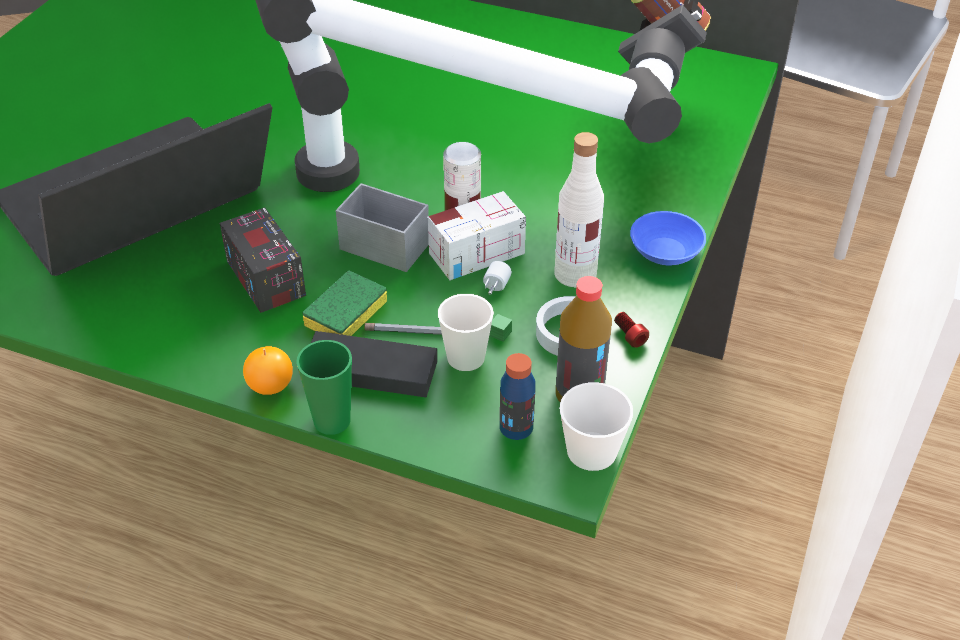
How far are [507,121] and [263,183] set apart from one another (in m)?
0.413

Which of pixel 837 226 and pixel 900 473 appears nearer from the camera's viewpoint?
pixel 900 473

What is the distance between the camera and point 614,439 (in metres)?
1.372

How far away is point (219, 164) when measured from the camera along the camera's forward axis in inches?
65.91

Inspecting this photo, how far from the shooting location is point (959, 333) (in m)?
0.985

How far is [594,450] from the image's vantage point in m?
1.384

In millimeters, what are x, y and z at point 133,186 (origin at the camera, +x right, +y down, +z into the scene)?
(-465, -179, 1587)

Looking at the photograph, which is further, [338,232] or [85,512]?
[85,512]

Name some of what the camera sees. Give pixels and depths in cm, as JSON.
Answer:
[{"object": "can", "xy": [461, 174], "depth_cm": 165.2}, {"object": "sponge", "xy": [345, 305], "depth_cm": 159.0}]

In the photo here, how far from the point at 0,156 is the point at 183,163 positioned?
1.437 feet

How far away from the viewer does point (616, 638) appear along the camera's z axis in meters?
2.099

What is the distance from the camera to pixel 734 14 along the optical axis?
2037 mm

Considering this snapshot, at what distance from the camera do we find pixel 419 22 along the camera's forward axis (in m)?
1.619

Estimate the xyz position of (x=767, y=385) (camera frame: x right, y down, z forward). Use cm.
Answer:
(61.6, 14.0, 253.4)

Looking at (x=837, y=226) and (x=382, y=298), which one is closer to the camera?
(x=382, y=298)

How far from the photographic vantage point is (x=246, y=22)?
216.0cm

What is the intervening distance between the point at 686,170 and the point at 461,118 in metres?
0.379

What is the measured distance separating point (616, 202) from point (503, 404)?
49.4cm
